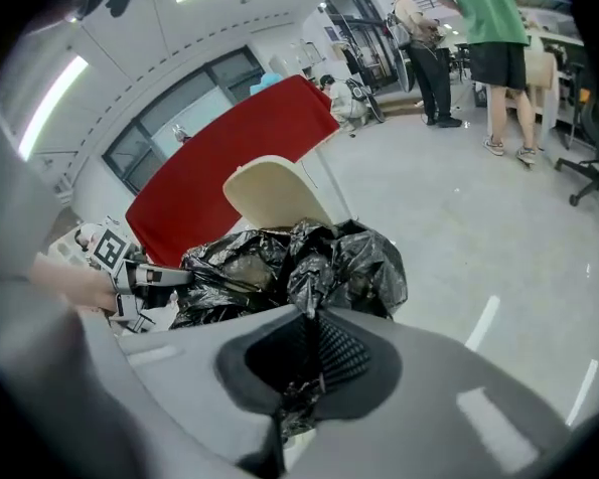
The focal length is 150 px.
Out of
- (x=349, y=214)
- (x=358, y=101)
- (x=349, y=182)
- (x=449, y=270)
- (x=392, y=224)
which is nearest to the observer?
(x=449, y=270)

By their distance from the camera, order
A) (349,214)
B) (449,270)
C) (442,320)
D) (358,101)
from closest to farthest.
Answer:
1. (442,320)
2. (449,270)
3. (349,214)
4. (358,101)

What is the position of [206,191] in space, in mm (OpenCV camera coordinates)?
(-314, -158, 463)

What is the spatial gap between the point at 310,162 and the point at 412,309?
79.40 inches

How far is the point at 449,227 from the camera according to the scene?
53.8 cm

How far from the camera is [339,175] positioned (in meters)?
1.384

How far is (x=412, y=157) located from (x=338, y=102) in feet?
5.703

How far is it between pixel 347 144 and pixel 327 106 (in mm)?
1683

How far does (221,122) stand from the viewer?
15.24 inches

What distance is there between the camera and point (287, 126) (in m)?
0.464

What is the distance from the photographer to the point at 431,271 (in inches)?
19.74

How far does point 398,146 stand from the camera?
46.53 inches

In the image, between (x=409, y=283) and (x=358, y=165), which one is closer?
(x=409, y=283)

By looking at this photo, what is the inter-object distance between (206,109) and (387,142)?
10.779 feet

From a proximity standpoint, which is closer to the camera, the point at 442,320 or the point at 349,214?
the point at 442,320

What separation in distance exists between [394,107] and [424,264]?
2814 millimetres

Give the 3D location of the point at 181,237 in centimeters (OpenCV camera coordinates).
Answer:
(-43.4, -0.2, 49.2)

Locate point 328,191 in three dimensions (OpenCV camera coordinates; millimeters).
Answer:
(254, -419, 1280)

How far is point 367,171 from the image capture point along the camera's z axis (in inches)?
46.34

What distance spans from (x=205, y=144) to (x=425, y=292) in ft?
3.097

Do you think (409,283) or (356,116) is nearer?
(409,283)

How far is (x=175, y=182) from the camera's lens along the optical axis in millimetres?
407

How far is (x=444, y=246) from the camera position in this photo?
51.6 cm
